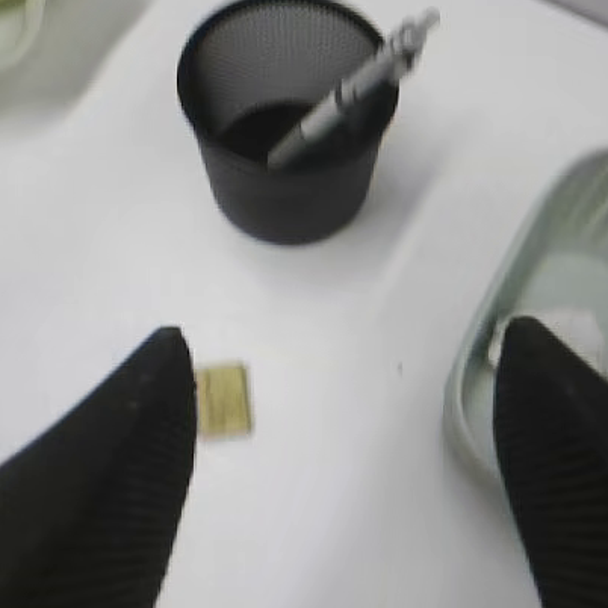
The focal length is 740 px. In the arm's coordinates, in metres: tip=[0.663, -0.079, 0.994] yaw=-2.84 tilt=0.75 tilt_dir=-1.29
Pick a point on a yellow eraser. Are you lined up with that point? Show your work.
Yellow eraser: at (224, 413)
Spot straight below the gripper: (333, 433)
Gap right in the image ≈ -0.046 m
Gap up in the image ≈ 0.008 m
Image right, in the arm's axes = (cos(yaw), sin(yaw)) = (cos(-2.84), sin(-2.84)) = (-0.955, -0.297)
Image up, in the arm's axes = (-sin(yaw), cos(yaw)) = (0.297, -0.955)
Move = gap right · image right + gap up · image up = -0.046 · (-0.955, -0.297) + 0.008 · (0.297, -0.955) = (0.046, 0.006) m
Goal = tip + move = (0.663, -0.079) + (0.046, 0.006) = (0.709, -0.073) m
Distance to move = √(0.046² + 0.006²) = 0.046 m
Lined up (within 0.02 m)? 0.046 ≥ 0.02, so no
